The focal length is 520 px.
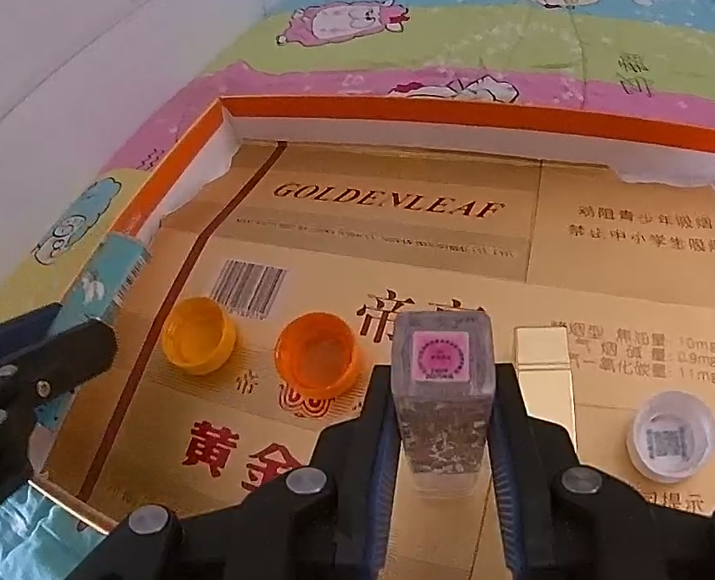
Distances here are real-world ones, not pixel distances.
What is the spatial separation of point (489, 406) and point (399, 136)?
0.195m

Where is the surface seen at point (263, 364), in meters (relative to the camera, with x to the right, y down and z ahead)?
(-0.037, 0.029, 0.200)

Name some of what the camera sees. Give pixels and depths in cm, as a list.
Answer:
- striped cartoon cloth (537, 25): 35.6 cm
- yellow plastic cap (200, 334): 20.4 cm
- small gold box (544, 365): 15.7 cm
- white cap (672, 433): 14.1 cm
- orange plastic cap (318, 351): 19.1 cm

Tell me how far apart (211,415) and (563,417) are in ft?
0.417

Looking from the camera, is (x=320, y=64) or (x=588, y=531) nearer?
(x=588, y=531)

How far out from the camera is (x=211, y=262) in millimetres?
234

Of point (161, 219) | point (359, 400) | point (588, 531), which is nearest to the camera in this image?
point (588, 531)

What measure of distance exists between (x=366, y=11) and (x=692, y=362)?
1.325ft

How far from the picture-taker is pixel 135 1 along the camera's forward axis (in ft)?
1.083

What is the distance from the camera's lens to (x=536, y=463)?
0.273 ft

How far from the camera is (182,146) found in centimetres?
26.5

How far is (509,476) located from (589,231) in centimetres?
15.8

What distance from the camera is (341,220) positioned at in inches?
9.47

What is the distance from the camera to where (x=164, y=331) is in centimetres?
20.4

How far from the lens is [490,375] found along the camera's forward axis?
100mm

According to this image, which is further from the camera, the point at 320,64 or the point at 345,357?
the point at 320,64

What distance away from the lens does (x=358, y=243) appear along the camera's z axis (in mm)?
227

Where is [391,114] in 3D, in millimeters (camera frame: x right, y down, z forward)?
(16, -90, 258)
